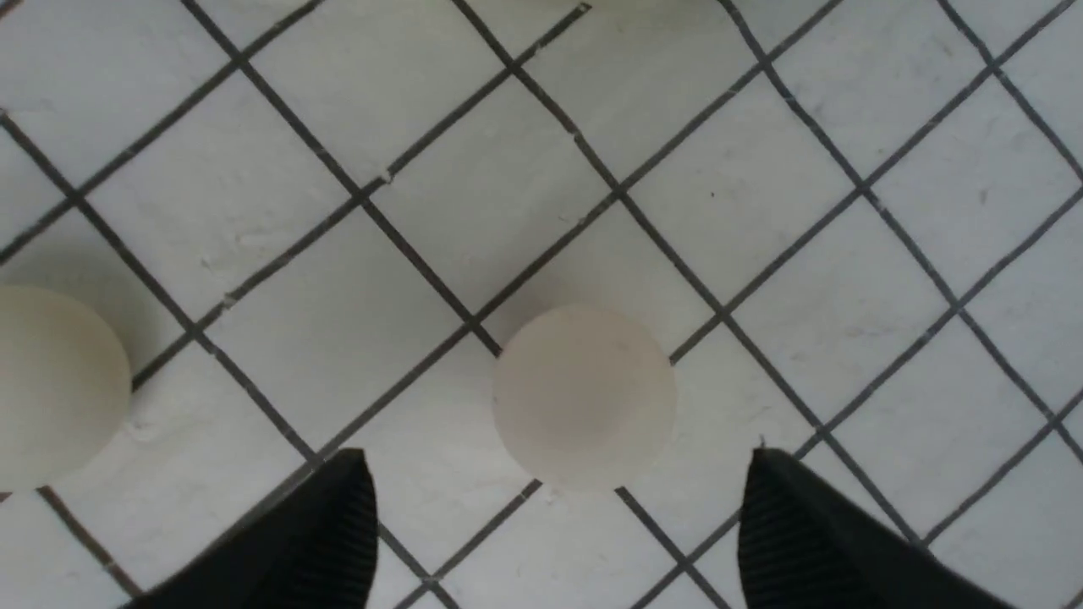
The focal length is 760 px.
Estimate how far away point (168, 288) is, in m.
0.174
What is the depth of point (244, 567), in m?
0.081
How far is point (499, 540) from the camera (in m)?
0.182
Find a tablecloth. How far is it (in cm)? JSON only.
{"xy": [761, 127], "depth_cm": 18.9}
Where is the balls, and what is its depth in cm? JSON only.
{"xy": [585, 398], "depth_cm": 15.3}
